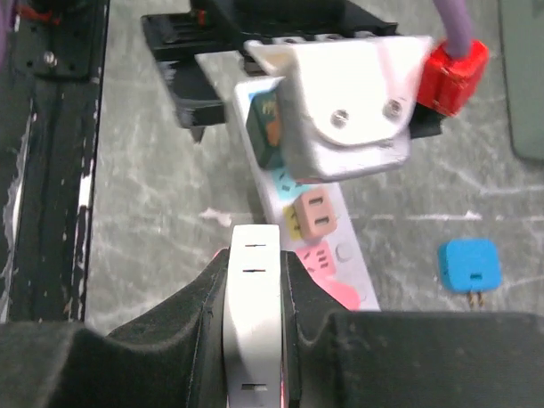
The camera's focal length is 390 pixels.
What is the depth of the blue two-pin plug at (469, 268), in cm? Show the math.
Real size ≈ 7.1 cm
Endpoints: (469, 239), (469, 302)
Size in the image = 302 - 239 = 63 px
Distance from the camera = focal length × real size / size in the image = 390 × 7.1 / 63 = 44.0 cm
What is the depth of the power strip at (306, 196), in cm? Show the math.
Real size ≈ 8.1 cm
Endpoints: (265, 212), (338, 185)
Size in the image = √((338 - 265)² + (212 - 185)²) = 78 px
Distance from the camera = focal length × real size / size in the image = 390 × 8.1 / 78 = 40.5 cm
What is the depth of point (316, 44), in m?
0.128
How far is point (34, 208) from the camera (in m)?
0.363
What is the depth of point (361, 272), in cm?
38.3
